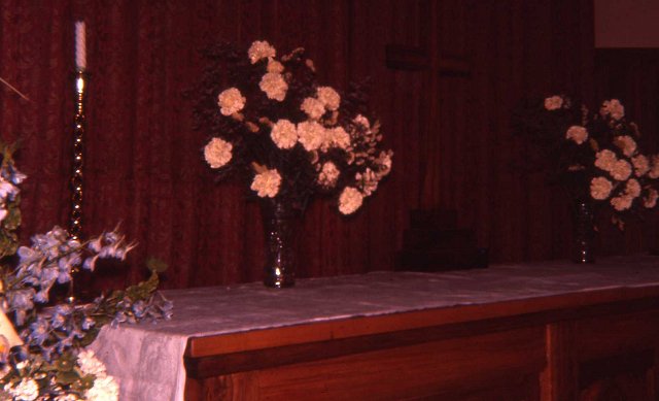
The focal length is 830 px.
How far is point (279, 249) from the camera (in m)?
2.496
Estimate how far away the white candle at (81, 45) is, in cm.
200.4
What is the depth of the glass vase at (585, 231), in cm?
343.4
